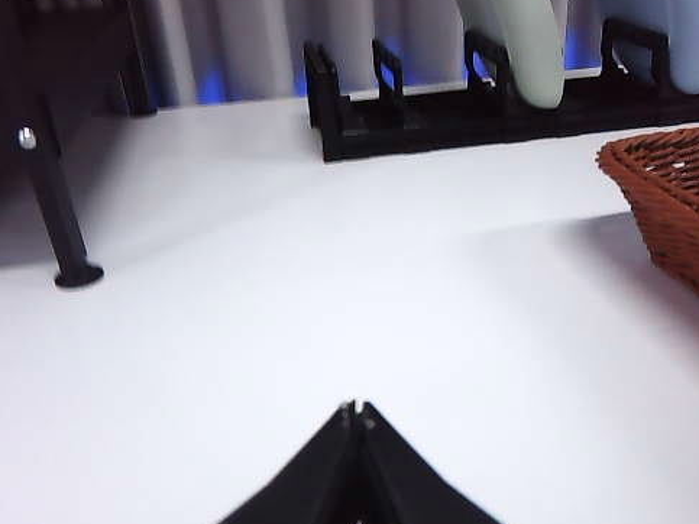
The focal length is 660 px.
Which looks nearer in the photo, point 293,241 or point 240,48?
point 293,241

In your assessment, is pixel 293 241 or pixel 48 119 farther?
pixel 293 241

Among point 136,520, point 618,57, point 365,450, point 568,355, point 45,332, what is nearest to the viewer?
point 365,450

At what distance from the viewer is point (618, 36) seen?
0.64 meters

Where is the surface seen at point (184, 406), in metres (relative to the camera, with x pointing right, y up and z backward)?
(-0.076, -0.067, -0.302)

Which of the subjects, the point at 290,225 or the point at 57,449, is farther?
the point at 290,225

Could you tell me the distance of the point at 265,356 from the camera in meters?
0.33

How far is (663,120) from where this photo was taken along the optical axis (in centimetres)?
59.8

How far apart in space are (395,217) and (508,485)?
0.25 meters

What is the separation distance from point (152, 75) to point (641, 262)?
0.57 m

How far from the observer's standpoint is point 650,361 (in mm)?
314

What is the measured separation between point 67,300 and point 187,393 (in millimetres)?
126

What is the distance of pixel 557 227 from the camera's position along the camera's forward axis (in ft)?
1.45

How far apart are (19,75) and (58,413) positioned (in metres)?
0.17

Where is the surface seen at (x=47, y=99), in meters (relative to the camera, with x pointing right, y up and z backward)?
(-0.166, 0.089, -0.370)

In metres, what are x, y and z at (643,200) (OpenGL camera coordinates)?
(0.151, 0.032, -0.340)

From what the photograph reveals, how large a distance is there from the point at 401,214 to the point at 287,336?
0.523ft

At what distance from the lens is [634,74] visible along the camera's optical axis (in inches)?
25.40

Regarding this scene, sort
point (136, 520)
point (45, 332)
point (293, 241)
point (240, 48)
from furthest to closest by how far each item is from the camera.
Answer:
point (240, 48) → point (293, 241) → point (45, 332) → point (136, 520)

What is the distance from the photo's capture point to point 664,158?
15.25 inches

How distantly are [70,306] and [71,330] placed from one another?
0.03 m

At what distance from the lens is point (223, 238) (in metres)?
0.45

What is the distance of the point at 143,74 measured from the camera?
2.378 ft
